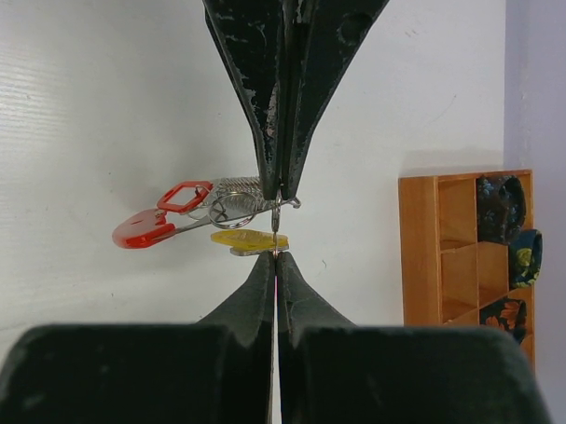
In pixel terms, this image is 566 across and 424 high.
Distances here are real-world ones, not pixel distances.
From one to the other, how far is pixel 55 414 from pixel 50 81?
10.23 inches

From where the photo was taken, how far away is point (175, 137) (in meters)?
0.277

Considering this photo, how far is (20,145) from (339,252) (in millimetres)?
285

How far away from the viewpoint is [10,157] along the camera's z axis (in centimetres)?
21.9

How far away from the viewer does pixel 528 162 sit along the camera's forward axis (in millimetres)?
577

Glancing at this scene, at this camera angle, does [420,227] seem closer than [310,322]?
No

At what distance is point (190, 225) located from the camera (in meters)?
0.165

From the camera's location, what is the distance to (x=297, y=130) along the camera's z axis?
4.64 inches

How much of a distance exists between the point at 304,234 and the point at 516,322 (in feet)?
1.031

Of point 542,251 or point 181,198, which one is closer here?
point 181,198

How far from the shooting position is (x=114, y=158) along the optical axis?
0.253 meters

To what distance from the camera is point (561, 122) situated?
1.768 feet

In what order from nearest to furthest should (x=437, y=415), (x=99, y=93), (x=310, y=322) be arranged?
(x=437, y=415)
(x=310, y=322)
(x=99, y=93)

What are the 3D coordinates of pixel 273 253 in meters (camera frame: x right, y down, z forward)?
(-0.004, 0.016, 0.140)

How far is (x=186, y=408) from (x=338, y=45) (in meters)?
0.090

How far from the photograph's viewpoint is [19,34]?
22.1 cm

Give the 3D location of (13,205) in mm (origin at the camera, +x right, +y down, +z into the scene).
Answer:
(-165, -4, 220)

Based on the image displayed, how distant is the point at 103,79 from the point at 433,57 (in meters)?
0.401

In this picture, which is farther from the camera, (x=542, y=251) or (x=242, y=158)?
(x=542, y=251)

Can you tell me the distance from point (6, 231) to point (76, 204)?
42 mm

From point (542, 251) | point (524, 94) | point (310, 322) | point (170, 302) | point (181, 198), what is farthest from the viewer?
point (524, 94)

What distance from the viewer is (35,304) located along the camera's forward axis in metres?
0.228

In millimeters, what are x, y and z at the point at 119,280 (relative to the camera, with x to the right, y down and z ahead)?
(-116, 49, 256)
